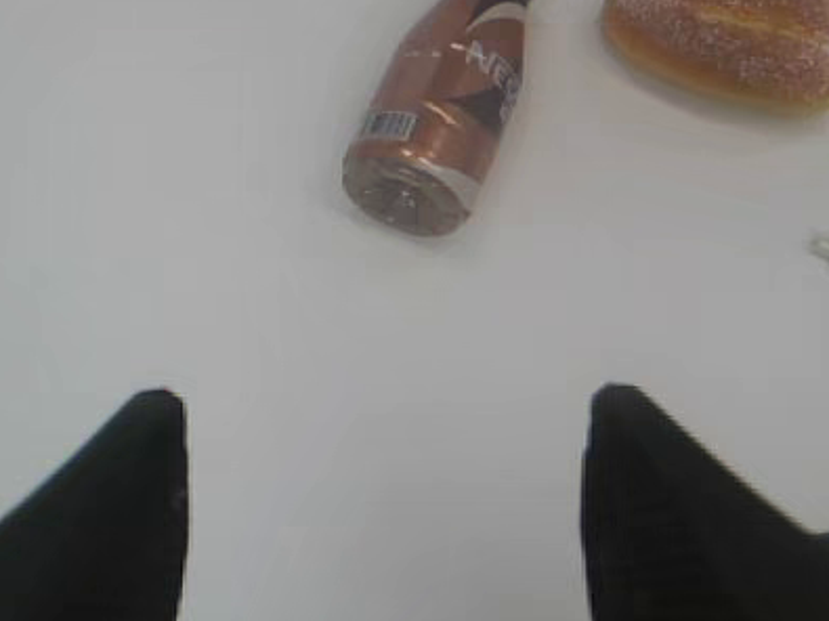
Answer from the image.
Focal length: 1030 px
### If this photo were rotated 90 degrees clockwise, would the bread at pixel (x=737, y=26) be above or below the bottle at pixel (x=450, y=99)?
below

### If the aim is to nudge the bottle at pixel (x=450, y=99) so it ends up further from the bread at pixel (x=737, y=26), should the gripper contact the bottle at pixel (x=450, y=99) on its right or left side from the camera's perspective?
right

